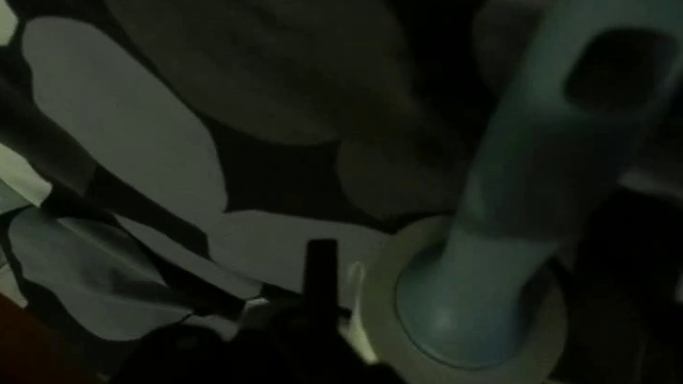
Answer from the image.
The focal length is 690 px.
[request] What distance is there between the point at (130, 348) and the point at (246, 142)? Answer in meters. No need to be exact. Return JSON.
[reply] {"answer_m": 0.26}
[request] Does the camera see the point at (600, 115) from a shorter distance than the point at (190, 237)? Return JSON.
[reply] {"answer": true}
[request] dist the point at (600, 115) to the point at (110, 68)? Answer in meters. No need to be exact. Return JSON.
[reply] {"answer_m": 0.16}
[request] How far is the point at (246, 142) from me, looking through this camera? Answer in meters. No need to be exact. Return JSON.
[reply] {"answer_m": 0.21}
